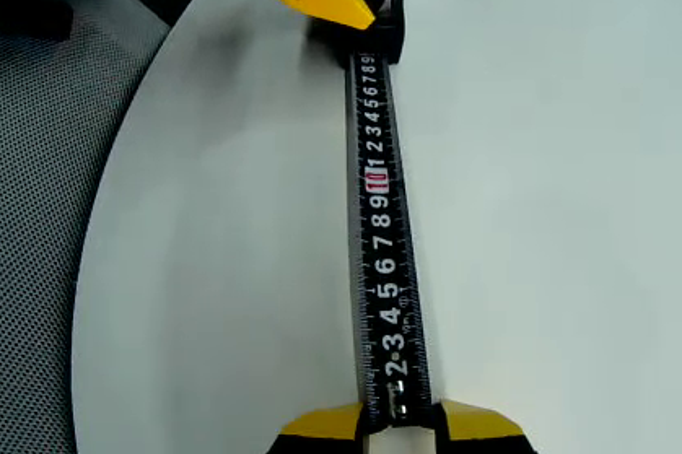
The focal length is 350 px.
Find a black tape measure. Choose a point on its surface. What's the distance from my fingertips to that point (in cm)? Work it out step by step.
Where the fingertips would meet: at (401, 400), depth ≈ 12.5 cm
Black tape measure: at (391, 342), depth ≈ 12.4 cm
Ahead = object depth - fingertip depth = 12.4 - 12.5 = -0.1 cm
Right of the fingertips ≈ -0.4 cm
Down from the fingertips ≈ -2.5 cm
Total distance = √(ahead² + right² + down²) = √((-0.1)² + (-0.4)² + (-2.5)²) = 2.5 cm
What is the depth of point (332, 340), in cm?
13.9
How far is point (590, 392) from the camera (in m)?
0.12
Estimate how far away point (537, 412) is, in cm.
12.4
